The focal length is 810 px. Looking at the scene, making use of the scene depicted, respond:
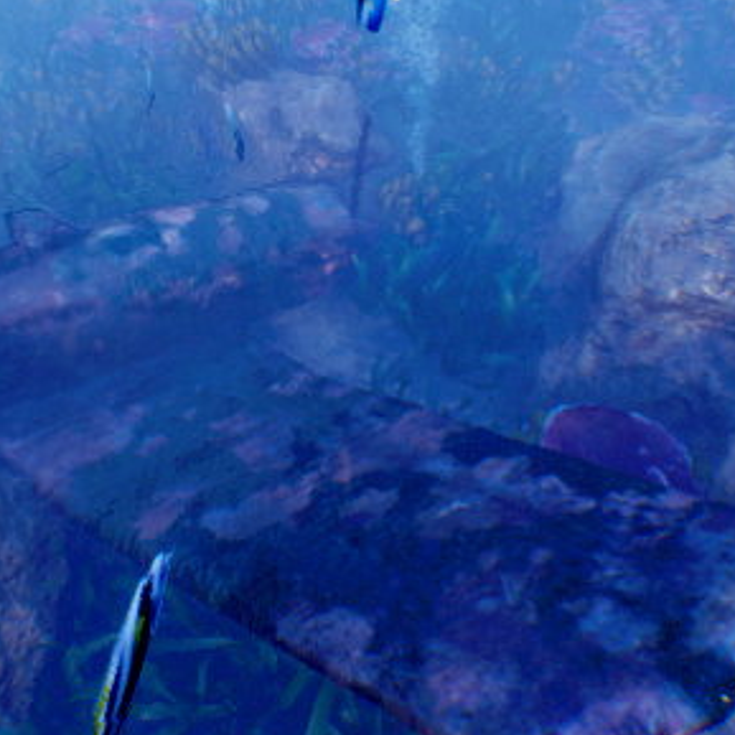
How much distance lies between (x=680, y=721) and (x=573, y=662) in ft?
1.58

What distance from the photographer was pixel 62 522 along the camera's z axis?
670 cm

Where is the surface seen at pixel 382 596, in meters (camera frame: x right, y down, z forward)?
(0.03, 1.14, 4.69)

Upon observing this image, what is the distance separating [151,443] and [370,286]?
3.30m

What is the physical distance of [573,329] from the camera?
826 centimetres

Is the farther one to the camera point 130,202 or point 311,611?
point 130,202

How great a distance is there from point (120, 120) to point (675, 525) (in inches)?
358

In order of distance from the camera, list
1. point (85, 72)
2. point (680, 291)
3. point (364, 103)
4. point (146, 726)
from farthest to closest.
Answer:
point (85, 72) > point (364, 103) > point (680, 291) > point (146, 726)

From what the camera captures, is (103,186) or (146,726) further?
(103,186)

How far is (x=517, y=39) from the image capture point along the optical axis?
12437 mm

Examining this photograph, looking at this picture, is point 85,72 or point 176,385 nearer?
point 176,385

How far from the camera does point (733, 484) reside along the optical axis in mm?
5962

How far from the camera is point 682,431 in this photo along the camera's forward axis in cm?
772

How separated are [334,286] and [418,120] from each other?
3840 mm

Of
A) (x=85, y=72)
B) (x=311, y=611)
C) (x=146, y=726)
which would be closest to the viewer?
(x=311, y=611)

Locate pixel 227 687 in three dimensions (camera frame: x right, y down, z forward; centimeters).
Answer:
(-95, 199, 572)

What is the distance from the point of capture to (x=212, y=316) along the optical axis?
8.49 m

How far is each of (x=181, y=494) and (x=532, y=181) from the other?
7.69 m

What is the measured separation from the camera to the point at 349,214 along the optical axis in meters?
9.30

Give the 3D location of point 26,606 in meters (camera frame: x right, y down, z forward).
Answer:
(-2.47, 1.67, 6.00)

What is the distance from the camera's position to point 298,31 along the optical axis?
11739 mm

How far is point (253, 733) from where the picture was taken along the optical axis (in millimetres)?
5644

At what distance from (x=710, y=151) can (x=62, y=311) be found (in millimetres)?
6140
